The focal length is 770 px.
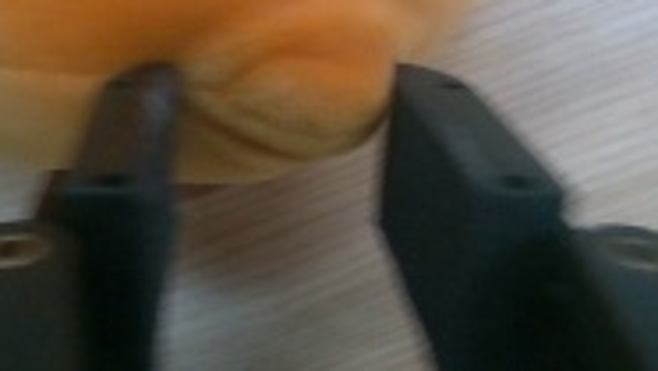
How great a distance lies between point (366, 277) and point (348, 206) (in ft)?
0.04

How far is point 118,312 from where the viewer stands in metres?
0.08

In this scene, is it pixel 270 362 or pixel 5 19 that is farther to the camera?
pixel 270 362

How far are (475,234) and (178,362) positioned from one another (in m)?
0.08

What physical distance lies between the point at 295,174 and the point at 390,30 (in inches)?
2.20

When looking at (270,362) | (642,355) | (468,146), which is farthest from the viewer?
(270,362)

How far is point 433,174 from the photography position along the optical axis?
89 mm

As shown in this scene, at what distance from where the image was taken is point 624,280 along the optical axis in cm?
7.3

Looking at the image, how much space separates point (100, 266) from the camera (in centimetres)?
7.5

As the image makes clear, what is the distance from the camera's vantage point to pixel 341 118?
3.84 inches

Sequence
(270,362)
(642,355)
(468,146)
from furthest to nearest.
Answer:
(270,362) > (468,146) > (642,355)

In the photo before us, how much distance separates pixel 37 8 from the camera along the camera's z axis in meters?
0.09

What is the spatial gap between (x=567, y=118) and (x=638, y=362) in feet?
0.30

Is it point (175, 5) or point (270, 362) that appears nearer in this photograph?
point (175, 5)

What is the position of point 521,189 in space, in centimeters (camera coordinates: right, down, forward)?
(1.9, 0.0, 8.1)

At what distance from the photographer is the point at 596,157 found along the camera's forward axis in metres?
0.15

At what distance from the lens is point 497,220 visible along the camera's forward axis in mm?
80

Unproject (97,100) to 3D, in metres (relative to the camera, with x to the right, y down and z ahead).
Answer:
(-0.027, -0.010, 0.088)

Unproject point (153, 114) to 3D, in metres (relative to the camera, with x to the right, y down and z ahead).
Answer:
(-0.020, -0.008, 0.086)

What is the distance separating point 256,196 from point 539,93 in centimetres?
5.7

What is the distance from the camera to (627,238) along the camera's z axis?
8.0 cm

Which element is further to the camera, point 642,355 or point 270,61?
point 270,61
